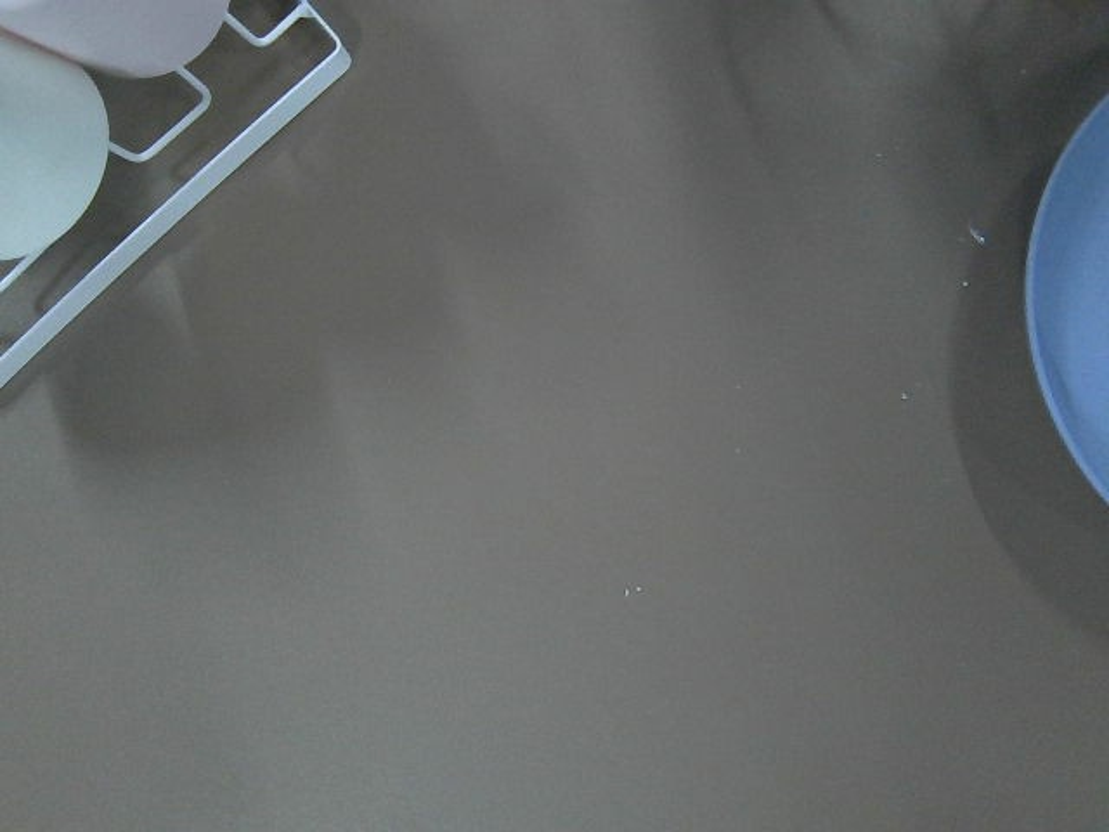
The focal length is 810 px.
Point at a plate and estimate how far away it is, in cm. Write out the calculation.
Pixel: (52, 104)
Endpoints: (54, 56), (54, 238)
Size in pixels = 238 − 56 = 182 px
Actual size ≈ 5.7 cm
Depth = focal length × actual size ÷ size in pixels = 810 × 5.7 ÷ 182 = 25.4 cm
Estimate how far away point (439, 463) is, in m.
0.341
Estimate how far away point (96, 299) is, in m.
0.357
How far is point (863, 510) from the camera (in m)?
0.326
